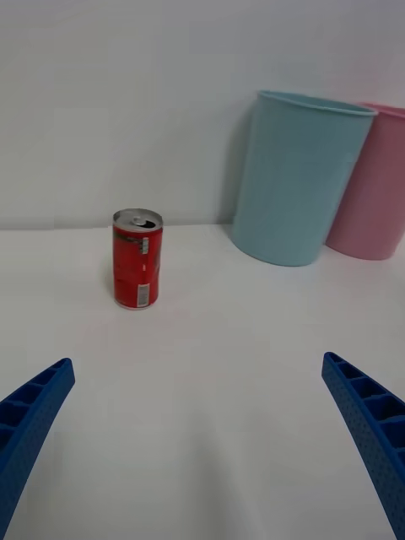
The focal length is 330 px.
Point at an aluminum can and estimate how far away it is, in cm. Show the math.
Location: (136, 259)
Opposite edges: (137, 208), (137, 309)
Apparent size = 309 - 208 = 101 px
True size ~ 11.0 cm
Distance from the camera = focal length * true size / apparent size = 330 * 11.0 / 101 = 35.9 cm
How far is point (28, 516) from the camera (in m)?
0.187
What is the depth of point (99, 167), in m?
0.492
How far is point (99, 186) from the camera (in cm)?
50.8
